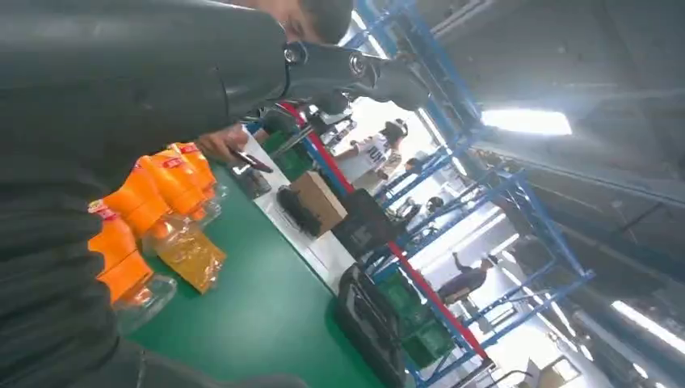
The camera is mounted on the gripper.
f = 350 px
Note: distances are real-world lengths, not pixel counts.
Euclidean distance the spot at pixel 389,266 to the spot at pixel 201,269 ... 204.2 cm
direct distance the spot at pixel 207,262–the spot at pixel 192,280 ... 5.7 cm
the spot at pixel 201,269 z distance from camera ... 50.1 cm
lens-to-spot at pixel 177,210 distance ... 49.2 cm
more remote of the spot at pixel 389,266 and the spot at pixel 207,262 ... the spot at pixel 389,266
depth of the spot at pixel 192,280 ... 46.6 cm
